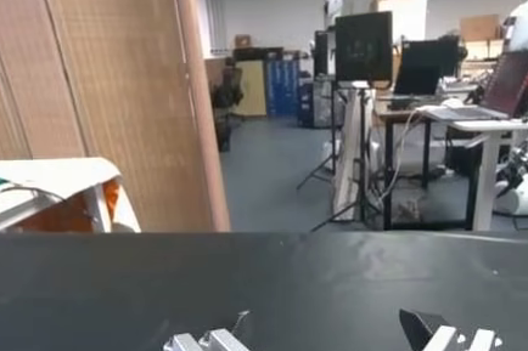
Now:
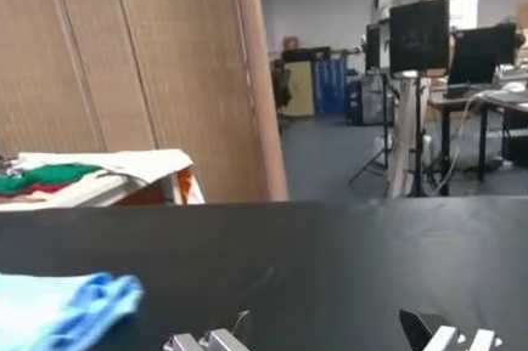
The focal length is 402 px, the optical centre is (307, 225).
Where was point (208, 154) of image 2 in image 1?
[144, 160]
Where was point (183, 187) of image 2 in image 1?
[109, 199]
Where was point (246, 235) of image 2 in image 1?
[148, 276]
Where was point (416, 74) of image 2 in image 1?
[362, 84]
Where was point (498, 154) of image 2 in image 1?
[441, 163]
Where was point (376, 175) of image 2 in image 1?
[324, 181]
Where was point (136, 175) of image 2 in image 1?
[49, 190]
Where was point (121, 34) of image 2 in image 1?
[43, 27]
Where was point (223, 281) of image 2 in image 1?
[106, 341]
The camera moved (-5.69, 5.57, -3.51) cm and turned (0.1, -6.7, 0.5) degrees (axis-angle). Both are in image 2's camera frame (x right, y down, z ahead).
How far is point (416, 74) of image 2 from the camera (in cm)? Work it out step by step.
Match in image 1: (362, 84)
Lens distortion: small
Without the rotation = (362, 84) rotated by (-0.1, 6.7, -0.5) degrees = (410, 81)
Shift in y = 81 - 74 = 7 px, too small to triangulate
Estimated depth ≈ 215.5 cm
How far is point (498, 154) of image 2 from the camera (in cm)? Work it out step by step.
Match in image 1: (441, 163)
Lens distortion: small
Without the rotation = (441, 163) rotated by (-0.1, 6.7, -0.5) degrees = (495, 159)
Shift in y = 159 - 154 = 5 px, too small to triangulate
Estimated depth ≈ 371.4 cm
